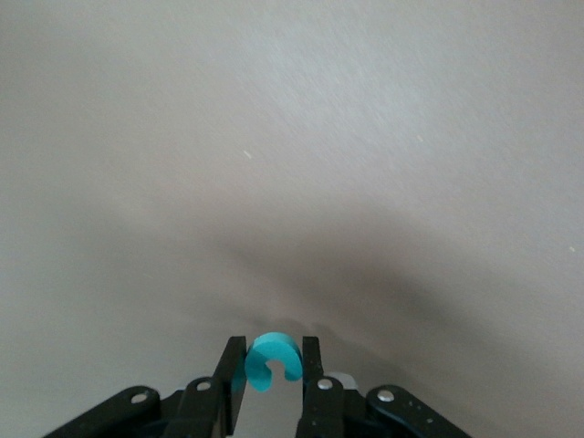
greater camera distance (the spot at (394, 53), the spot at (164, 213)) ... spot at (164, 213)
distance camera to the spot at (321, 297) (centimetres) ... 18.8
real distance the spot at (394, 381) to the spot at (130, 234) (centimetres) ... 16.6
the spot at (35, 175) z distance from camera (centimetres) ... 20.1
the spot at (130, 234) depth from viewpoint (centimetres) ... 19.8
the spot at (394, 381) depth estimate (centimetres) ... 18.9
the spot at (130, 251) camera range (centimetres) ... 20.0
